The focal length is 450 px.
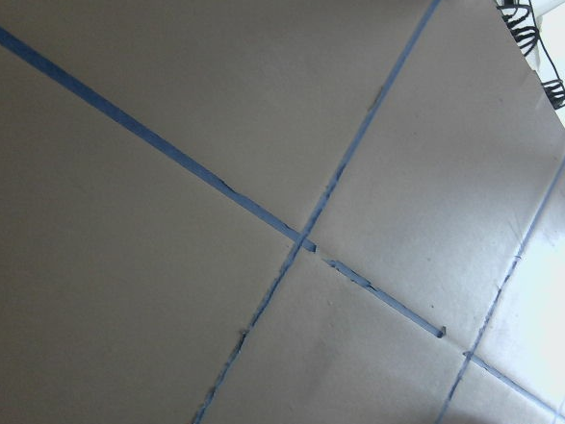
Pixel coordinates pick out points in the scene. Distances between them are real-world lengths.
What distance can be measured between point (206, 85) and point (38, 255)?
0.628 ft

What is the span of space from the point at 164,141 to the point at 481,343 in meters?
0.58

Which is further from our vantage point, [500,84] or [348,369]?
[500,84]

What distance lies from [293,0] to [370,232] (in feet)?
0.85

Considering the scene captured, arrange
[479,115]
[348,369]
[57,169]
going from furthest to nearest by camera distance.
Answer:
[479,115]
[348,369]
[57,169]

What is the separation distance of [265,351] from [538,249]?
529 millimetres

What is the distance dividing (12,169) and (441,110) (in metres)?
0.46

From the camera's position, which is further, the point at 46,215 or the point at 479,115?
the point at 479,115

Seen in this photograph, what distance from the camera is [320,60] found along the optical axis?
0.45 m

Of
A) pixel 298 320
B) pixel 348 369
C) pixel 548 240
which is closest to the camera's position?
pixel 298 320

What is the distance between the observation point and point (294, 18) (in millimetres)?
425

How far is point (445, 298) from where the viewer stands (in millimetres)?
622

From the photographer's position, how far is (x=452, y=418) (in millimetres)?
681

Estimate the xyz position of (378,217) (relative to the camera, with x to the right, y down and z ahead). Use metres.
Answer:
(0.113, 0.007, 0.525)

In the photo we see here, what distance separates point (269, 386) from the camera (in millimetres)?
477

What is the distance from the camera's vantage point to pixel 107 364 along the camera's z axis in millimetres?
378

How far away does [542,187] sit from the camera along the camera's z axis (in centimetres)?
71.5

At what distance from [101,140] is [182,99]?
75 mm

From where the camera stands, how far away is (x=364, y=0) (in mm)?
465

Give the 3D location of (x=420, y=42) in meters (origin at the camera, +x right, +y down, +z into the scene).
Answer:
(0.159, -0.196, 0.518)

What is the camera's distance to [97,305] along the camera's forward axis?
1.203ft

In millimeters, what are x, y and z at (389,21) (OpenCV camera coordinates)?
(116, -207, 488)

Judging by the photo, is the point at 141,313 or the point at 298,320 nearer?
the point at 141,313
